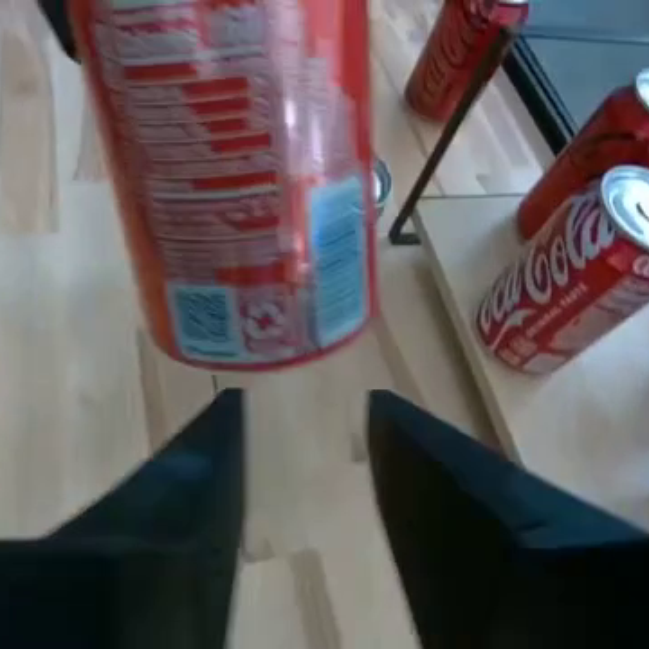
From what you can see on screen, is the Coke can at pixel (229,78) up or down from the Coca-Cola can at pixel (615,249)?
Up
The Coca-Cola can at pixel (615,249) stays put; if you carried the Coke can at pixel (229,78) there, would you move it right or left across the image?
Right
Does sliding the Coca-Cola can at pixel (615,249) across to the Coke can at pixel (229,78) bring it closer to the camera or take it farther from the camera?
Closer
